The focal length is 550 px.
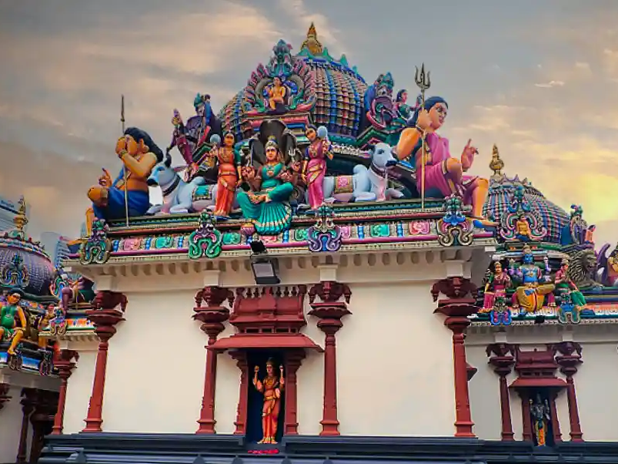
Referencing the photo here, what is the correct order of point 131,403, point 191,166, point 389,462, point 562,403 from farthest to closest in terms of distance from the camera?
point 562,403
point 191,166
point 131,403
point 389,462

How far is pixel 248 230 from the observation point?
1236cm

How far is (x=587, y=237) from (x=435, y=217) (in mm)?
13726

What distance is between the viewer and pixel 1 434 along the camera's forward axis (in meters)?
20.8

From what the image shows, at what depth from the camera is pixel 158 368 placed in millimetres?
12365

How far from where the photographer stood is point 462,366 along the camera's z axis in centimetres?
1095

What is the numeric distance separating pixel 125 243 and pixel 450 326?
7.52 m

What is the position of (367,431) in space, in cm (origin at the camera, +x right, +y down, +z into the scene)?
(115, 395, 1105)

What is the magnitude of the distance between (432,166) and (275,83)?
15.3 feet

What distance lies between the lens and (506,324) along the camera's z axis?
18539 mm

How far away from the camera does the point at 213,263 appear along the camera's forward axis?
12.3 m

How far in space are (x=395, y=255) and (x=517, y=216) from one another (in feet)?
40.1

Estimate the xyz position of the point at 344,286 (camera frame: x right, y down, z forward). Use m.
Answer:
(0.75, 1.16, 11.84)

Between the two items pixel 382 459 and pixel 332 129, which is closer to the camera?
pixel 382 459

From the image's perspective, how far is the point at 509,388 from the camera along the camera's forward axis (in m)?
18.9

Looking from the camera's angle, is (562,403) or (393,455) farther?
(562,403)

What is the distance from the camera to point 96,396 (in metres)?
12.3

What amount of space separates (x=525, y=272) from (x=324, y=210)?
1081 cm

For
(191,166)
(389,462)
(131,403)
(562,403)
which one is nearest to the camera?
(389,462)

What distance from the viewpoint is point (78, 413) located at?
16319 mm

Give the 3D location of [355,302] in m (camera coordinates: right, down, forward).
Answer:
(0.99, 1.50, 11.83)

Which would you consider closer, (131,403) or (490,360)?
(131,403)

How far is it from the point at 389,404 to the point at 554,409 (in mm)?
10171
